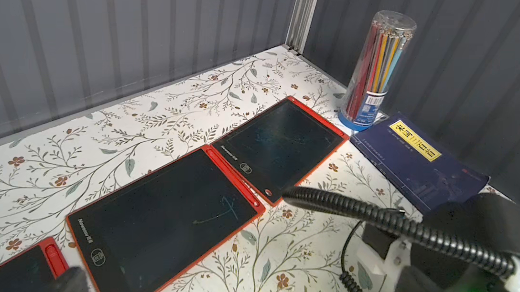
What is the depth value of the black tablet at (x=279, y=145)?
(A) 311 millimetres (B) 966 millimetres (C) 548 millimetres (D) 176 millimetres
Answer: C
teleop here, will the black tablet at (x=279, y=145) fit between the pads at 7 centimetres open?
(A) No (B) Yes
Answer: A
